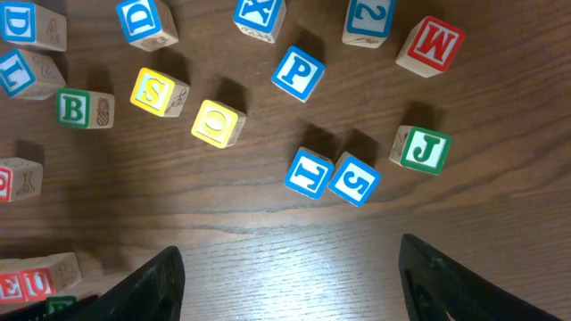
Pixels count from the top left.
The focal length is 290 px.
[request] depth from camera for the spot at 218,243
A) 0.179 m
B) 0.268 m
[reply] B
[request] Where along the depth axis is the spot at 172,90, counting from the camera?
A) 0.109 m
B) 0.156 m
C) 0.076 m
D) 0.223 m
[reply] D
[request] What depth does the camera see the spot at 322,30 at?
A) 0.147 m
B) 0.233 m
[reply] B
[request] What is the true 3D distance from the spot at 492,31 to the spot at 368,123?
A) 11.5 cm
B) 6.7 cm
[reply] A
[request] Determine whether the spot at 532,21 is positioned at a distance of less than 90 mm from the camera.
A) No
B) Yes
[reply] A
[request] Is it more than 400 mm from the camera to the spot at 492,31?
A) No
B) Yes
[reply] A
